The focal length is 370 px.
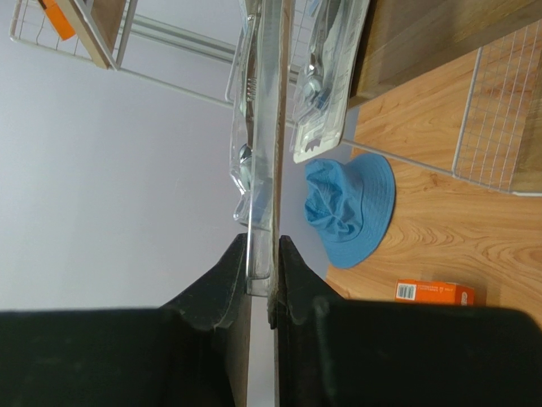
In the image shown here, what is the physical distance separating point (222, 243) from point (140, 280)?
18.5cm

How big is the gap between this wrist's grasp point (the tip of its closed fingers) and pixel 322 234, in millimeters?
627

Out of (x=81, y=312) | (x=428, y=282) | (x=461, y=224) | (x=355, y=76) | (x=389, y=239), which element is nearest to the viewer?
(x=81, y=312)

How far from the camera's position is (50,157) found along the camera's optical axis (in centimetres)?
70.6

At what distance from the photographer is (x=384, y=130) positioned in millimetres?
688

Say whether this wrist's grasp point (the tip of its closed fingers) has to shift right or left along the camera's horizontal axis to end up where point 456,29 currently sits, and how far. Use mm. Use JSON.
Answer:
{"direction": "right", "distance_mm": 76}

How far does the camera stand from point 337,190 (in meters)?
0.649

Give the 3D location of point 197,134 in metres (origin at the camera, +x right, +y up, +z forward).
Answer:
(-0.158, 0.148, 0.776)

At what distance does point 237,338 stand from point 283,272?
0.074ft

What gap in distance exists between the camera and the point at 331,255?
2.475 feet

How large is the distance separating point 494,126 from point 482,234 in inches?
5.11

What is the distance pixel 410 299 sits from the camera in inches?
17.20

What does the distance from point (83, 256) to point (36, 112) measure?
30.0cm

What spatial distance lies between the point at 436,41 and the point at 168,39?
0.708 meters

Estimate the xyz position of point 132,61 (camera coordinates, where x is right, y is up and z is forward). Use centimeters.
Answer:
(-28.8, 29.5, 74.2)

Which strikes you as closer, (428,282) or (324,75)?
(324,75)

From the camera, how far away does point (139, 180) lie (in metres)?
0.748

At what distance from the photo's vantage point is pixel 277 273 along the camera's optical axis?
104 millimetres

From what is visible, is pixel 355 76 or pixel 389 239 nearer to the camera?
pixel 355 76

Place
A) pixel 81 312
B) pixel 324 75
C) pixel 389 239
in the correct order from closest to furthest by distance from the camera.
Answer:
pixel 81 312 < pixel 324 75 < pixel 389 239

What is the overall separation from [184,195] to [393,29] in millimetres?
640

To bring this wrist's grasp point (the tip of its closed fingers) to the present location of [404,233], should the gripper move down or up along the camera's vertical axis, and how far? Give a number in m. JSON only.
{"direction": "down", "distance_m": 0.028}

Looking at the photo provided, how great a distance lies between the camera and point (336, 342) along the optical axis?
0.034 metres

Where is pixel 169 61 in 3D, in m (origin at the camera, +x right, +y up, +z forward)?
(-0.216, 0.300, 0.760)

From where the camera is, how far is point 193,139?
0.775 metres

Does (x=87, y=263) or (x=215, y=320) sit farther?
(x=87, y=263)

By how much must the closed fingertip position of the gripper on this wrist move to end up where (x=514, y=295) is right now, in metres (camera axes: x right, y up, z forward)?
(0.245, -0.074, 0.214)
